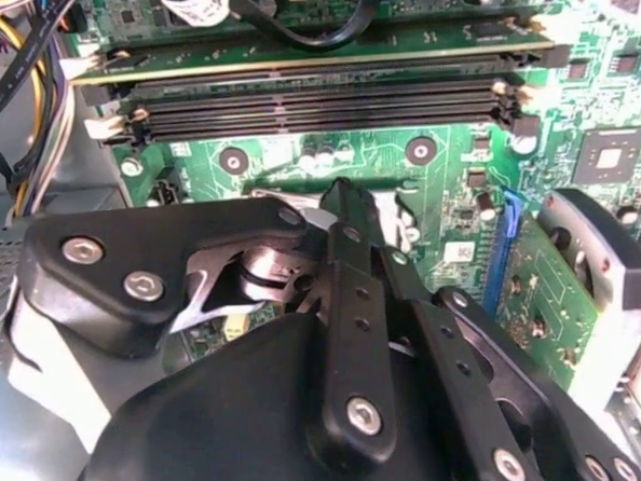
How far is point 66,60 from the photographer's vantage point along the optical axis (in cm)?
13.6

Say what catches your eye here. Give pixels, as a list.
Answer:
- black cable (309, 41)

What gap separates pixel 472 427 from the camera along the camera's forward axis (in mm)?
70

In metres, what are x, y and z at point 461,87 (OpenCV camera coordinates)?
(0.049, -0.053, 0.148)

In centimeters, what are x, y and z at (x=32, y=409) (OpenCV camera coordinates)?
(-9.5, 5.6, 13.9)

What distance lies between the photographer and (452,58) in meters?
0.14

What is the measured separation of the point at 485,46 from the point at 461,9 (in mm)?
37

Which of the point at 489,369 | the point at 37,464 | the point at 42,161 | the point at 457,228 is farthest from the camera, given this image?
the point at 457,228

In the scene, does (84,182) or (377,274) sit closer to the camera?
(377,274)

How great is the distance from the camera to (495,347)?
0.347ft

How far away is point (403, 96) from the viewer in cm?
15.1

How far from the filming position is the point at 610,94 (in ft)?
0.50

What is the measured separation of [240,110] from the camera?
15.6cm

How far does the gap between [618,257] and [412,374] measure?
7.6 cm

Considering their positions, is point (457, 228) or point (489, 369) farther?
point (457, 228)

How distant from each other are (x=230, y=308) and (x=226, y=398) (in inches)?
1.83

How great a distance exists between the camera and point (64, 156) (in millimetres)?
189

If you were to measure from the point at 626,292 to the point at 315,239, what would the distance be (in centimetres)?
8.7
